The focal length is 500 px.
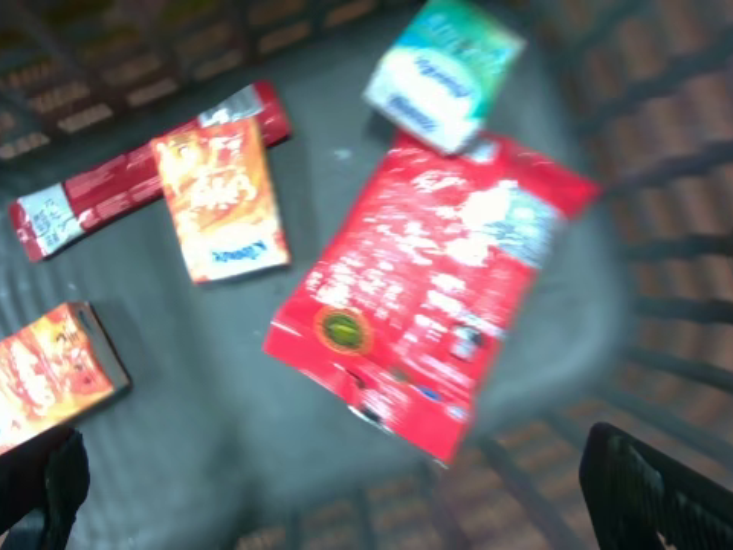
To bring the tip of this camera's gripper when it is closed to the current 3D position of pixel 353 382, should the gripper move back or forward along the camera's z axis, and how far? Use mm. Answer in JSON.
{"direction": "forward", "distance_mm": 163}

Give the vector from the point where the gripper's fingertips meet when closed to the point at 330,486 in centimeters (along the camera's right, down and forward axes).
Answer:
(-1.3, 8.3, 17.6)

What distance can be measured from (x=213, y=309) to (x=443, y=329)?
4.93 inches

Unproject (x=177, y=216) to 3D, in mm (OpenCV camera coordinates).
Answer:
(-92, -29, 236)

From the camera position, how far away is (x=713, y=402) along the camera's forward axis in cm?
21.4

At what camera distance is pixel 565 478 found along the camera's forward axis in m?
0.216

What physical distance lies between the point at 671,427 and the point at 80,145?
0.318 metres

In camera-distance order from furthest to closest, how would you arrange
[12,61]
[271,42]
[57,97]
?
[271,42]
[57,97]
[12,61]

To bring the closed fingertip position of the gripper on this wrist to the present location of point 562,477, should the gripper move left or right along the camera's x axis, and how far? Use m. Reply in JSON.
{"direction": "right", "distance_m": 0.092}

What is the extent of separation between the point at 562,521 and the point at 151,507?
0.698 ft

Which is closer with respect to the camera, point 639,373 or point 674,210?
point 674,210

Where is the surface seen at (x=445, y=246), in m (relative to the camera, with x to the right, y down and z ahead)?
(0.039, -0.014, 0.250)

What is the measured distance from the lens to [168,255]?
26.8cm

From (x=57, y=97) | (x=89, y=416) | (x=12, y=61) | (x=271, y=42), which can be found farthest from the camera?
(x=89, y=416)

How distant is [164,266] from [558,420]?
0.736 feet

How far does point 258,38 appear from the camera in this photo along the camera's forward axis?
24.0 centimetres

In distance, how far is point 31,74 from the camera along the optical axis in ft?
0.639

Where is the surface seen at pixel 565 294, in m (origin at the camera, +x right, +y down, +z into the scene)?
(0.109, 0.011, 0.280)

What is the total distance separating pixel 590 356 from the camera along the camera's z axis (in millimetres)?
276

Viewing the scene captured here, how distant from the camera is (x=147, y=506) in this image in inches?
10.59

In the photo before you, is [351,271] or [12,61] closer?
[12,61]

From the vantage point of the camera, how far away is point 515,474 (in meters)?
0.232

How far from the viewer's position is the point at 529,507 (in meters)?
0.208

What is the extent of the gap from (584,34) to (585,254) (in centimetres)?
11.1

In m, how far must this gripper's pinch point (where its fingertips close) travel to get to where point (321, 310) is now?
0.166

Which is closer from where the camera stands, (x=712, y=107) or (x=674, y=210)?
(x=712, y=107)

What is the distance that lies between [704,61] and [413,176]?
12.4 cm
